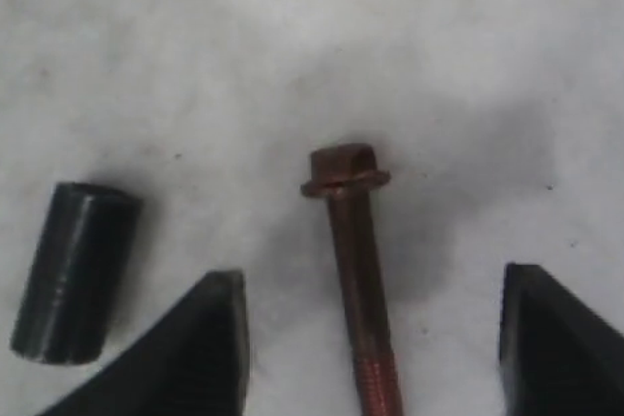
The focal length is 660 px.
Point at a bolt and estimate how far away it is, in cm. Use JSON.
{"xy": [356, 305], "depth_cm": 14.8}
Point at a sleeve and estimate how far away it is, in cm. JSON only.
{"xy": [76, 268], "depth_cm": 13.1}
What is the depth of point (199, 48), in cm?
15.1
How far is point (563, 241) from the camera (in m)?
0.166
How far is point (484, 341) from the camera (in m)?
0.162
